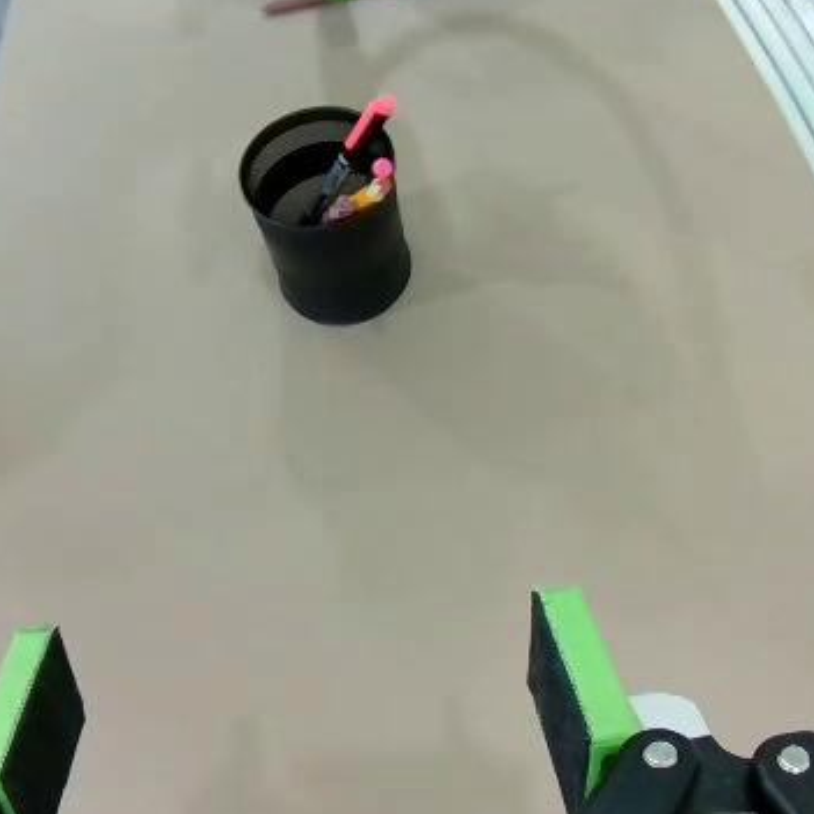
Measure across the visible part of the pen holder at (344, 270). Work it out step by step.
Physical size ~ 12.7 cm
Edge pixels: (290, 114), (370, 319)
Size in the image = sqrt((370 - 290)**2 + (319 - 114)**2) = 220 px
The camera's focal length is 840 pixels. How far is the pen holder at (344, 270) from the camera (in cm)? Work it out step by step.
Depth = focal length * physical size / size in the image = 840 * 12.7 / 220 = 48.5 cm
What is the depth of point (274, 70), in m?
0.597
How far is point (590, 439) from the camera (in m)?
0.437
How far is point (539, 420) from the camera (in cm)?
44.7
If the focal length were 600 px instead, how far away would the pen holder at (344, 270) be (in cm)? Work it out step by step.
Depth = focal length * physical size / size in the image = 600 * 12.7 / 220 = 34.6 cm
